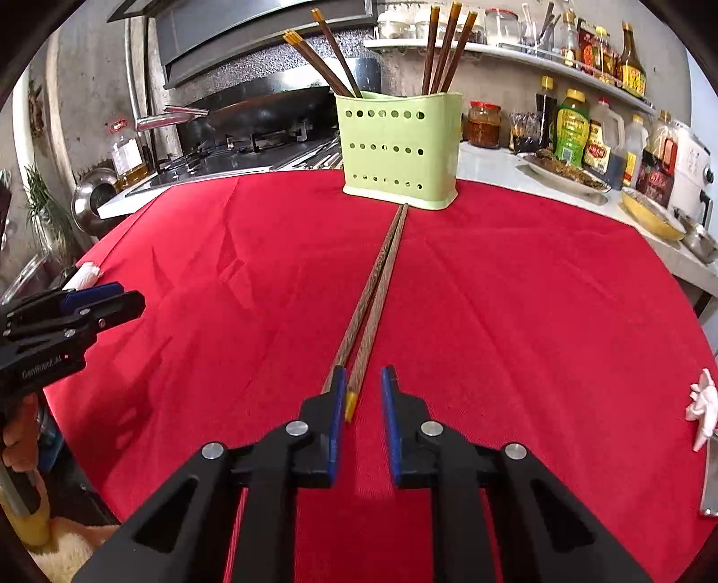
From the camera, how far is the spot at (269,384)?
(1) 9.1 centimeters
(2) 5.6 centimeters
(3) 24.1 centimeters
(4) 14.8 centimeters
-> (4) 14.8 centimeters
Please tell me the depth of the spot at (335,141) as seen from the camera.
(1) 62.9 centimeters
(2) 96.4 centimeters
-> (1) 62.9 centimeters
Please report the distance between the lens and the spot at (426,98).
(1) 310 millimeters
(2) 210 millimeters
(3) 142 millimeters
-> (2) 210 millimeters
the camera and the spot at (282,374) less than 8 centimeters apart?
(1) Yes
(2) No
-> (2) No
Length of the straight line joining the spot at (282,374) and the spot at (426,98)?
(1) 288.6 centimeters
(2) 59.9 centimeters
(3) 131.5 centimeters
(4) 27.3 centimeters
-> (4) 27.3 centimeters
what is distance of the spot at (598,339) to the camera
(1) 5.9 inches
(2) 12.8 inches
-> (1) 5.9 inches
